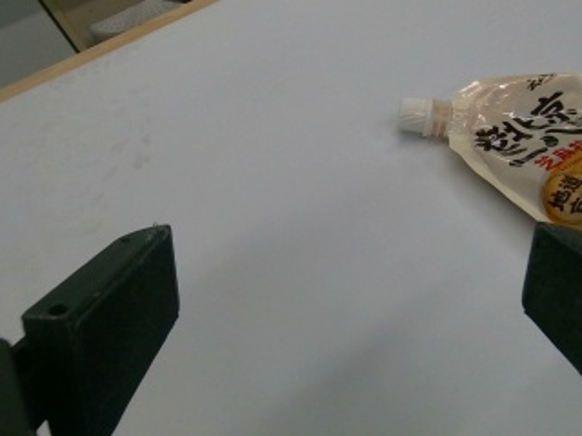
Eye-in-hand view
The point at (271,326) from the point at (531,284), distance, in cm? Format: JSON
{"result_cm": 10.6}
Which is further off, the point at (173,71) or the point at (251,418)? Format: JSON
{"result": "point at (173,71)"}
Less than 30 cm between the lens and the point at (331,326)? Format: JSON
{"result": true}
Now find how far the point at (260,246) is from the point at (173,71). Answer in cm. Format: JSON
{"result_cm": 20.3}
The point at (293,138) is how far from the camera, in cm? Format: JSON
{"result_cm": 23.9}
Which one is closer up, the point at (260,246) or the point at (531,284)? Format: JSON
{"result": "point at (531,284)"}
